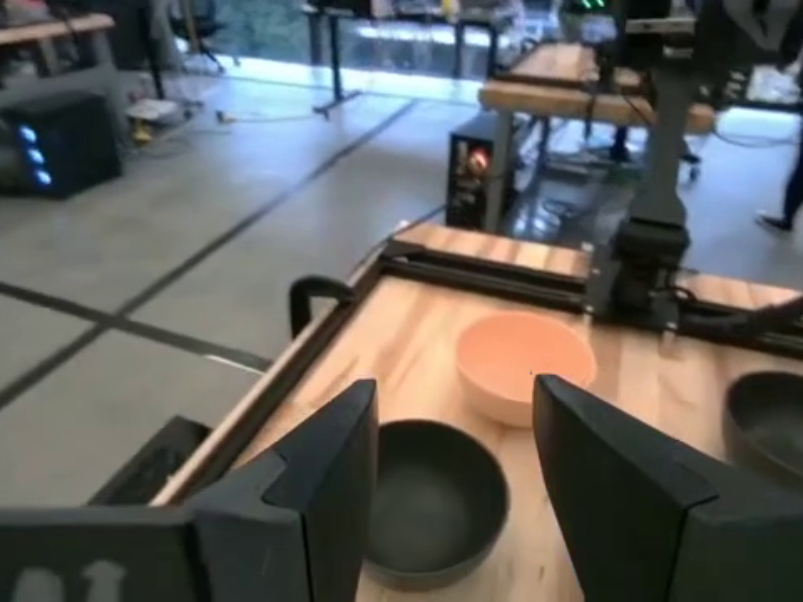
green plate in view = N
